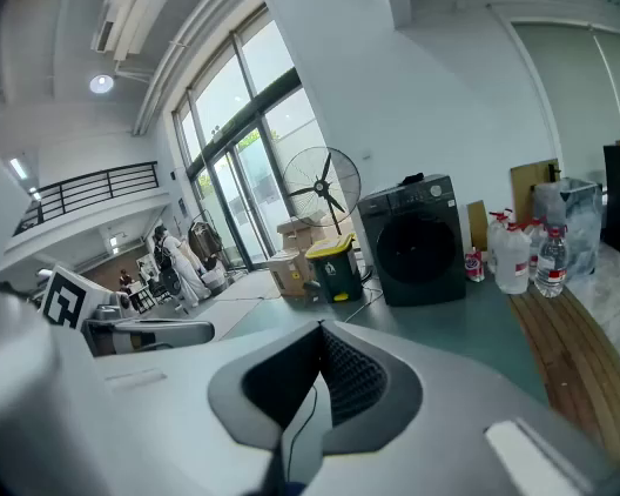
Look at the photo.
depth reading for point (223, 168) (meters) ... 3.2
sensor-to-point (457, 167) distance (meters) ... 1.2
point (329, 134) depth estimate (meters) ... 1.7
